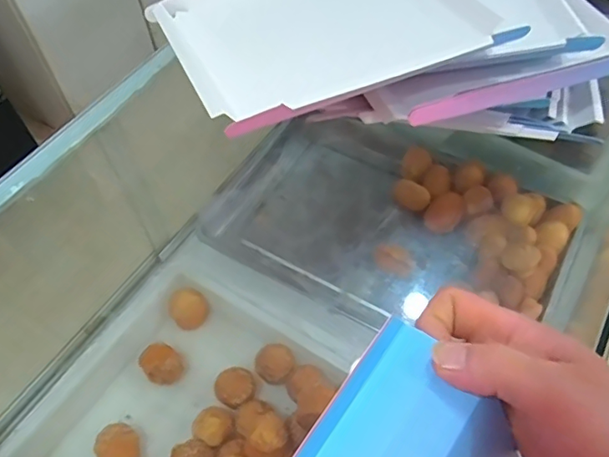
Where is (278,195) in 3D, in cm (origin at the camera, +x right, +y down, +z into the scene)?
(-4.9, -6.3, 103.5)

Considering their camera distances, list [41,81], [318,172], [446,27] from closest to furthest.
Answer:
[446,27] → [318,172] → [41,81]

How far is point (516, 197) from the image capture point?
0.922m

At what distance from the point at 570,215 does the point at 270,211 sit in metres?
0.529

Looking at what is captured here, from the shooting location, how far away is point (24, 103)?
2.049 m

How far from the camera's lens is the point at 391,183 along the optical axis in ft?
3.360

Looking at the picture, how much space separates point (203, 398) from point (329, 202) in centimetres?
41.4

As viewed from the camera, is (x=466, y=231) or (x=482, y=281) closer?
(x=482, y=281)

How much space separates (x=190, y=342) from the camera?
2.810 feet

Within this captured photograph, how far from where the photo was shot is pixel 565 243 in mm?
876

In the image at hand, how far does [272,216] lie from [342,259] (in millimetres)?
156

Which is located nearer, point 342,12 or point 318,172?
point 342,12

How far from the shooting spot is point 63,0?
174.1 cm

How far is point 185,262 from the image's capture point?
926 millimetres

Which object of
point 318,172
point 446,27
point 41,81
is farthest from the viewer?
point 41,81

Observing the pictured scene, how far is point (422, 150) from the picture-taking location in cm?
101.9

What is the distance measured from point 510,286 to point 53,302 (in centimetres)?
147.3

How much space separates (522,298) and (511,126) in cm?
33.6

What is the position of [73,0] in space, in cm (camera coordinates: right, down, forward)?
(-74.3, -73.6, 176.4)

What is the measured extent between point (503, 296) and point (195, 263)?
505 millimetres

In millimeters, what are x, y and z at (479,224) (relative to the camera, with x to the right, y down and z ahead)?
(304, -7, 924)

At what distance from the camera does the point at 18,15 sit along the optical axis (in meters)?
1.662

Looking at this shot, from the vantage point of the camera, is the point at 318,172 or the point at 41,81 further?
the point at 41,81
